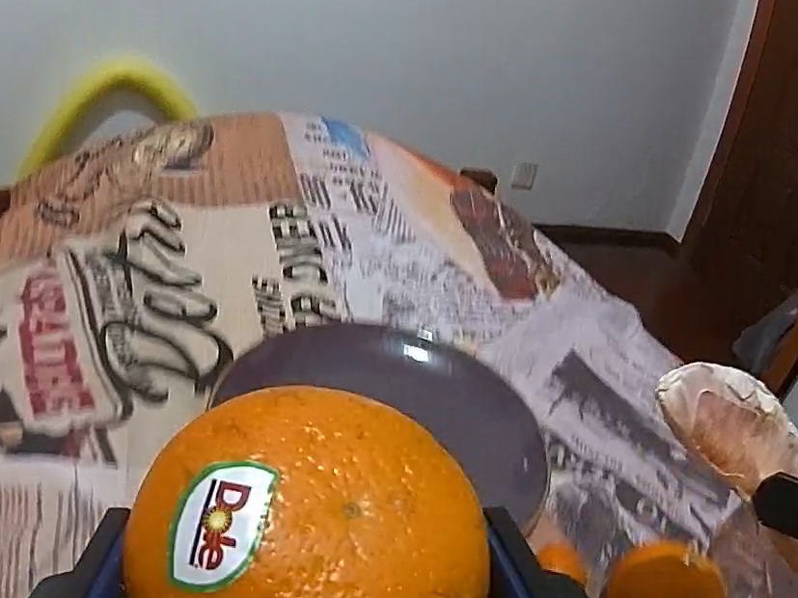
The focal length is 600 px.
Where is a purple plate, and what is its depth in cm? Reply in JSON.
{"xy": [429, 381], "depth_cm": 37.6}
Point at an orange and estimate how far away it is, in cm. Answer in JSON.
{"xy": [306, 542], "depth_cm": 8.0}
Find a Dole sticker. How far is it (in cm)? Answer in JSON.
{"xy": [220, 525], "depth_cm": 8.2}
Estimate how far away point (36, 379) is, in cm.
34.1
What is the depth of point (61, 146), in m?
1.336
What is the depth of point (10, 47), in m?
1.150
